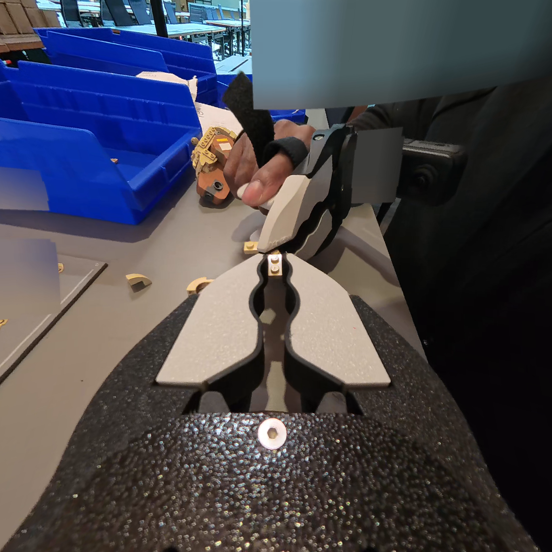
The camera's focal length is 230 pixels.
Seen from the camera, the surface at x=511, y=120 lies at a depth of 7 inches.
From the camera's viewpoint, the closer of the surface at x=262, y=359 and the surface at x=172, y=205 is the surface at x=262, y=359.
From where the picture was taken, the surface at x=273, y=389 is about 7 inches away.
Of the surface at x=188, y=337 and the surface at x=541, y=170, the camera is closer to the surface at x=188, y=337.
The actual distance between the surface at x=139, y=516 and the surface at x=541, y=170 is close to 10 inches.
